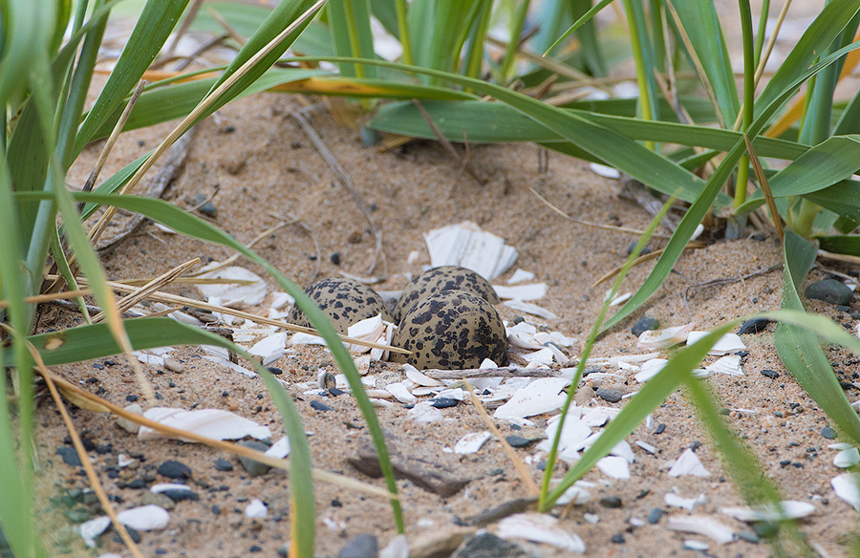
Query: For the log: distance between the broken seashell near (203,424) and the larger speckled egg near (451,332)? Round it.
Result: 10cm
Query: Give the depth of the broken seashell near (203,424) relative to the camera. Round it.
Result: 25cm
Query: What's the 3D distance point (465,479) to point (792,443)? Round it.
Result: 9cm
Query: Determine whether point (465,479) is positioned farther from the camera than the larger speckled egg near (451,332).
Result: nope
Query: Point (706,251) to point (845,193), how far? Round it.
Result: 6cm
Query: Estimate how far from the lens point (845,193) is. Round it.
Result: 32cm
